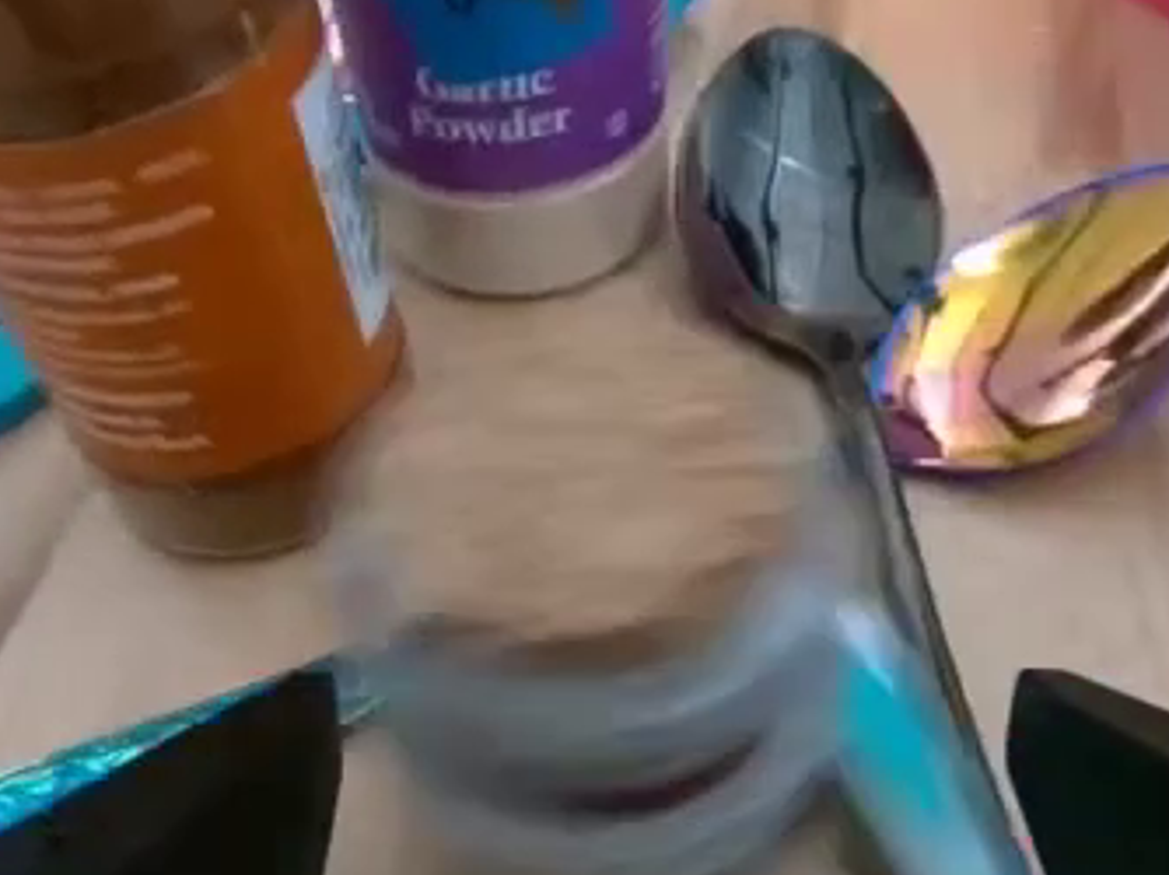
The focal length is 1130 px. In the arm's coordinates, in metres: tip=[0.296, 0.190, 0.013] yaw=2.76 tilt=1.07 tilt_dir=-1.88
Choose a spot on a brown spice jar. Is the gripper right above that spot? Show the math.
Brown spice jar: pixel (103, 204)
Where the gripper would land: (672, 709)
Error right in the picture ≈ -0.048 m
Error up in the picture ≈ 0.033 m
Picture right, in the arm's axes = (cos(yaw), sin(yaw)) = (cos(2.76), sin(2.76)) = (-0.928, 0.372)
Picture up, in the arm's axes = (-sin(yaw), cos(yaw)) = (-0.372, -0.928)
Move = error right × picture right + error up × picture up = -0.048 × (-0.928, 0.372) + 0.033 × (-0.372, -0.928) = (0.032, -0.048) m
Goal = tip + move = (0.296, 0.190) + (0.032, -0.048) = (0.328, 0.142) m
Length of the move = √(0.032² + (-0.048)²) = 0.058 m
Lined up (within 0.02 m)? 0.058 ≥ 0.02, so no
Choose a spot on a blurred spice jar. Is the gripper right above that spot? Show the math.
Blurred spice jar: pixel (593, 691)
Where the gripper would land: (672, 709)
Error right in the picture ≈ -0.006 m
Error up in the picture ≈ -0.007 m
Picture right, in the arm's axes = (cos(yaw), sin(yaw)) = (cos(2.76), sin(2.76)) = (-0.928, 0.372)
Picture up, in the arm's axes = (-sin(yaw), cos(yaw)) = (-0.372, -0.928)
Move = error right × picture right + error up × picture up = -0.006 × (-0.928, 0.372) + (-0.007) × (-0.372, -0.928) = (0.008, 0.004) m
Goal = tip + move = (0.296, 0.190) + (0.008, 0.004) = (0.304, 0.194) m
Length of the move = √(0.008² + 0.004²) = 0.009 m
Lined up (within 0.02 m)? 0.009 < 0.02, so yes
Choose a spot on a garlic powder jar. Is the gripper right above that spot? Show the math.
Garlic powder jar: pixel (488, 61)
Where the gripper would land: (672, 709)
Error right in the picture ≈ -0.016 m
Error up in the picture ≈ 0.079 m
Picture right, in the arm's axes = (cos(yaw), sin(yaw)) = (cos(2.76), sin(2.76)) = (-0.928, 0.372)
Picture up, in the arm's axes = (-sin(yaw), cos(yaw)) = (-0.372, -0.928)
Move = error right × picture right + error up × picture up = -0.016 × (-0.928, 0.372) + 0.079 × (-0.372, -0.928) = (-0.015, -0.079) m
Goal = tip + move = (0.296, 0.190) + (-0.015, -0.079) = (0.281, 0.111) m
Length of the move = √((-0.015)² + (-0.079)²) = 0.080 m
Lined up (within 0.02 m)? 0.080 ≥ 0.02, so no
